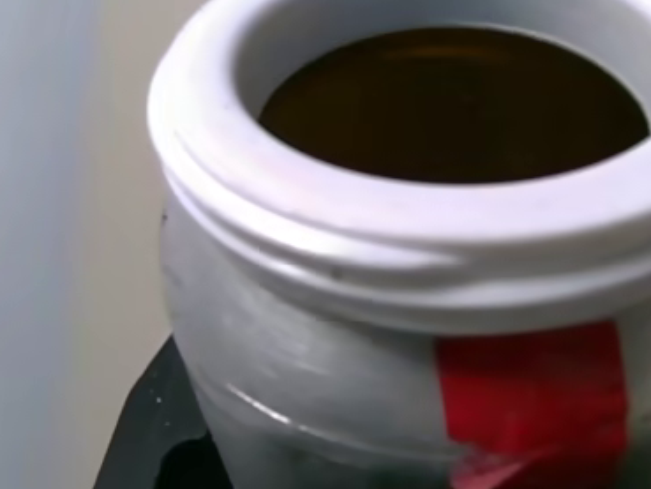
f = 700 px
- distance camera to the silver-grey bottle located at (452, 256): 5 centimetres.
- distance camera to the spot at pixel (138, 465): 8 centimetres.
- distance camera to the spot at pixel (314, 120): 8 centimetres.
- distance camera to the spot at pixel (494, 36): 8 centimetres.
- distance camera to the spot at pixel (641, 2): 7 centimetres.
